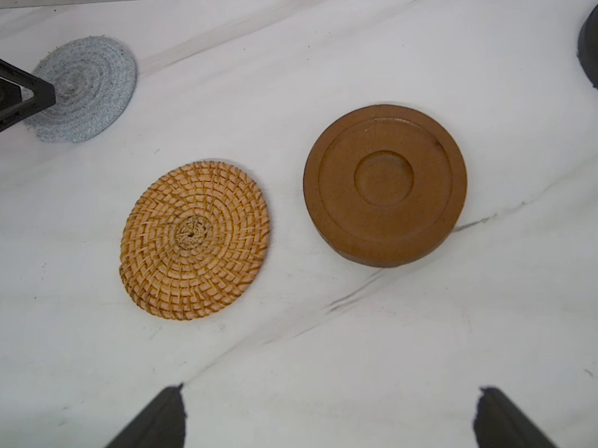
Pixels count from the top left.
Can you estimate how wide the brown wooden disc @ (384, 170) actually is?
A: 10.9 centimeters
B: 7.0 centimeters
A: 10.9 centimeters
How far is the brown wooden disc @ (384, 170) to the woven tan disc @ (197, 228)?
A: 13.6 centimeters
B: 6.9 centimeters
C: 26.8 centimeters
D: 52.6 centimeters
A: 13.6 centimeters
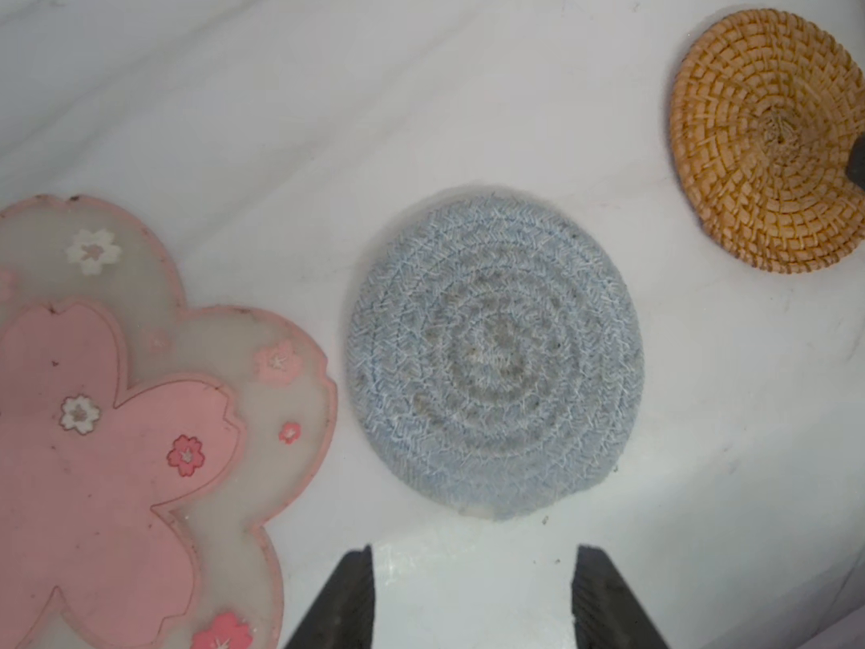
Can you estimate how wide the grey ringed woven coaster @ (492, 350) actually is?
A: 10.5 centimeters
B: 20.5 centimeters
A: 10.5 centimeters
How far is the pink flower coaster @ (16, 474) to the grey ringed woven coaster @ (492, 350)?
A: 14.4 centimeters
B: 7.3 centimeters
A: 14.4 centimeters
